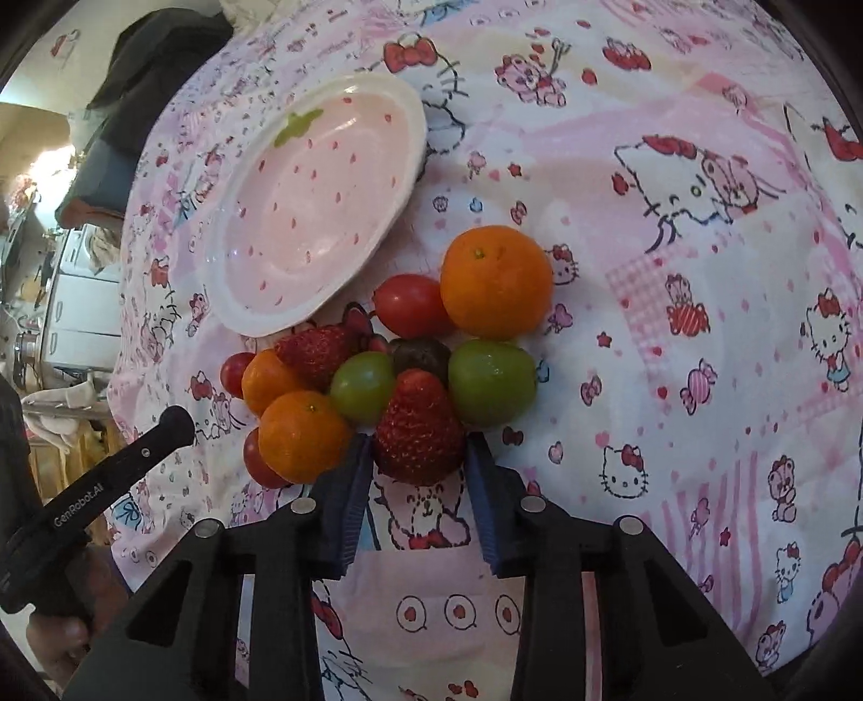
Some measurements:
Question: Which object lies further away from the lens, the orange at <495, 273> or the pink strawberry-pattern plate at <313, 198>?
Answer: The pink strawberry-pattern plate is the more distant one.

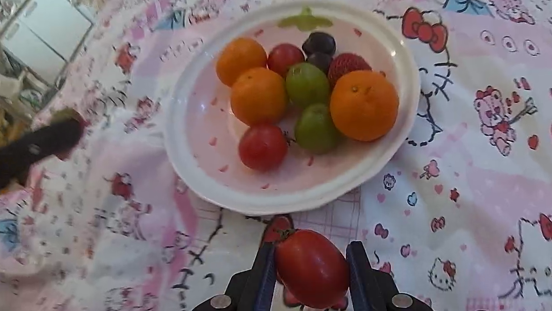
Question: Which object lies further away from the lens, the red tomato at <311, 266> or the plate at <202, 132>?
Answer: The plate is the more distant one.

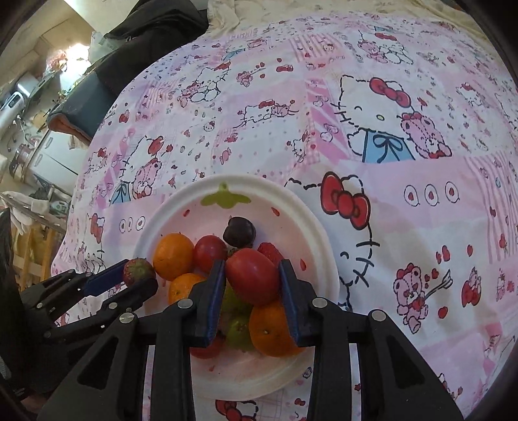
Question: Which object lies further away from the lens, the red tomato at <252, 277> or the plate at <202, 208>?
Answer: The plate is the more distant one.

